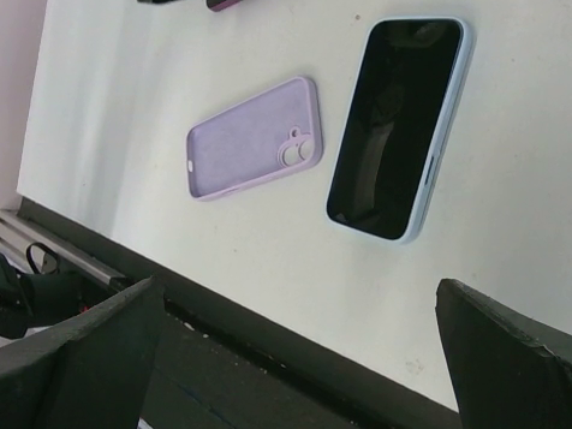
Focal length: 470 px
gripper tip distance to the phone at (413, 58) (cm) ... 21.7
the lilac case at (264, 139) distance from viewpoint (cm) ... 40.1
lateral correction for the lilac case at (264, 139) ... left
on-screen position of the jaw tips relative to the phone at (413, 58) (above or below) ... below
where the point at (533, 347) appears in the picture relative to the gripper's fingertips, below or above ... below
